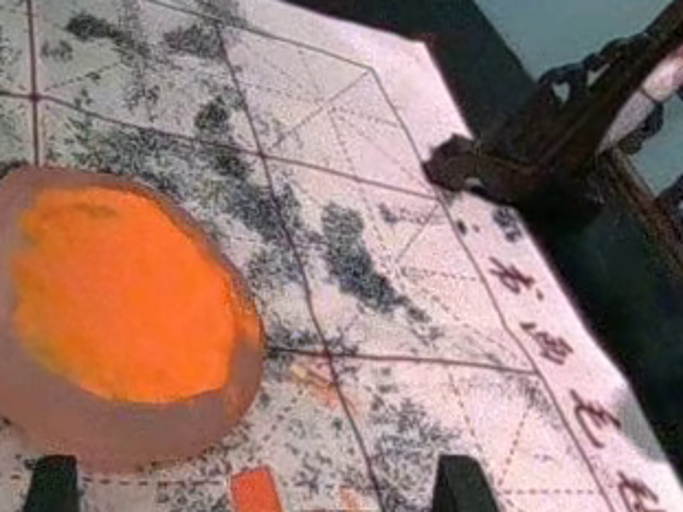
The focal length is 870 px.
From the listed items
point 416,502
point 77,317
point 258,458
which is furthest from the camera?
point 416,502

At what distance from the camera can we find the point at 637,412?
37.6 cm

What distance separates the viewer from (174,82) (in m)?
0.360

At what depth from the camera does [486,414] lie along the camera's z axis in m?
0.322

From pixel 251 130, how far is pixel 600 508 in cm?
19.5

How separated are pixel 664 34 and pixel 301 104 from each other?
0.518 ft

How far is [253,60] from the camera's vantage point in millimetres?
410

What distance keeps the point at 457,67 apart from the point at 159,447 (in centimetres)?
37.5

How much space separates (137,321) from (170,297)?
1.5cm

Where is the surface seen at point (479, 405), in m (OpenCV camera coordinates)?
(0.048, 0.053, 0.322)

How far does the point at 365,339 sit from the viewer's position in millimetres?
313

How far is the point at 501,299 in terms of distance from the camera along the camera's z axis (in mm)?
384

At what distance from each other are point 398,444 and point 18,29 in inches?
8.27

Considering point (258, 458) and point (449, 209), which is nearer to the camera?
point (258, 458)

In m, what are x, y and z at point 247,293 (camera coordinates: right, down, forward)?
(-0.030, 0.011, 0.270)

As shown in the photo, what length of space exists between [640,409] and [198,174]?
0.206m

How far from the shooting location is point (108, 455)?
212 mm

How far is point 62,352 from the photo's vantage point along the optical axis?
0.216 m

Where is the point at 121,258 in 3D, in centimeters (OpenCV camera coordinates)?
(-6.5, 0.1, 25.1)

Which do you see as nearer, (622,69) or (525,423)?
(525,423)

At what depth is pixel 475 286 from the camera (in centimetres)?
37.9

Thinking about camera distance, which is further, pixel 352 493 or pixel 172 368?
pixel 352 493

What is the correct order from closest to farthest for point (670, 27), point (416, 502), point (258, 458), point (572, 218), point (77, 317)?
point (77, 317) < point (258, 458) < point (416, 502) < point (670, 27) < point (572, 218)
